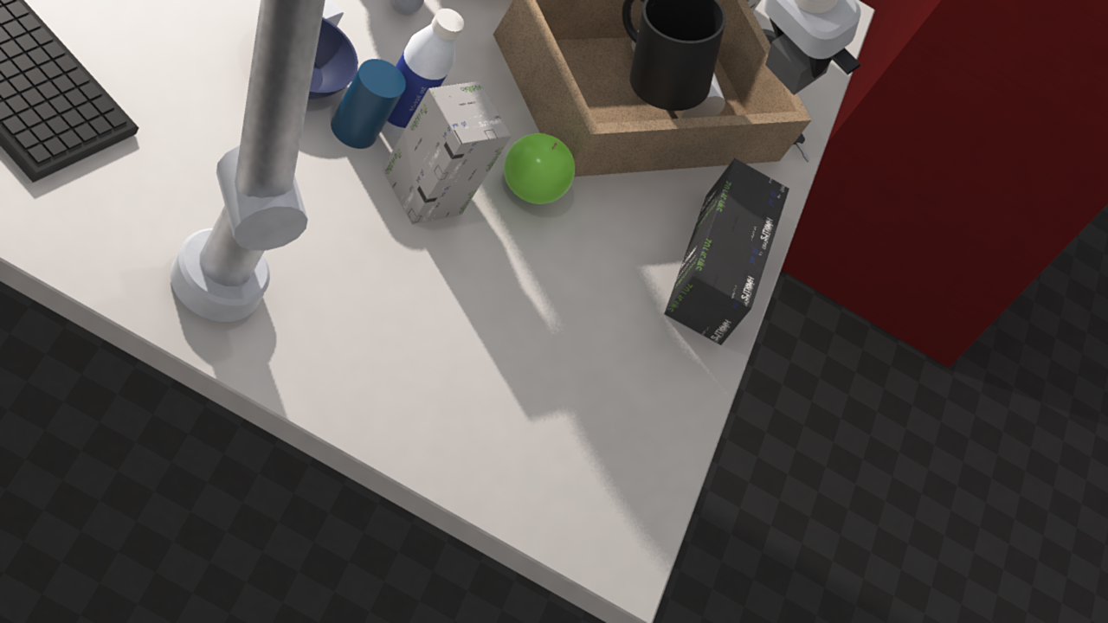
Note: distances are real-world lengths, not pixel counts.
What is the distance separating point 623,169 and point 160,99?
0.515 meters

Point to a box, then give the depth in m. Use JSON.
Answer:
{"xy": [727, 252], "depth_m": 2.379}

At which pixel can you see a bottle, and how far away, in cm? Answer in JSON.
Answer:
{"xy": [425, 66], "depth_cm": 229.3}

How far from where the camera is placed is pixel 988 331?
4042 mm

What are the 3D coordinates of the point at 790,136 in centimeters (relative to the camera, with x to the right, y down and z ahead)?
(26.6, -19.7, 256.4)

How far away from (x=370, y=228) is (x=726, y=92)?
544 millimetres

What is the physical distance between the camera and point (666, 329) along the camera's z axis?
237.6 centimetres

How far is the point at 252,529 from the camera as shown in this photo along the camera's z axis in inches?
124.37

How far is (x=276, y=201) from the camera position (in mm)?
2019

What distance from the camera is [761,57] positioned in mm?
2593

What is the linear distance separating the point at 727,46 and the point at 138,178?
76.9cm

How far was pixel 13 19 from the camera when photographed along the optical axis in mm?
2230

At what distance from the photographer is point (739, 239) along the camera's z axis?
2.398 meters

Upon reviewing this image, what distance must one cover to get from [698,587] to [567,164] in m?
1.225

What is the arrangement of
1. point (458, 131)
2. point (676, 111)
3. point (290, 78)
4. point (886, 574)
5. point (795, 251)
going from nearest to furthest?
point (290, 78) → point (458, 131) → point (676, 111) → point (886, 574) → point (795, 251)

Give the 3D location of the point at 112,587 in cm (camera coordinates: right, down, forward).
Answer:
(-58.4, 36.5, 301.5)

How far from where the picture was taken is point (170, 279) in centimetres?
213.8

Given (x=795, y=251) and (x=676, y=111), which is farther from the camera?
(x=795, y=251)

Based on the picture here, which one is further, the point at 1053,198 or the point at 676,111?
the point at 1053,198
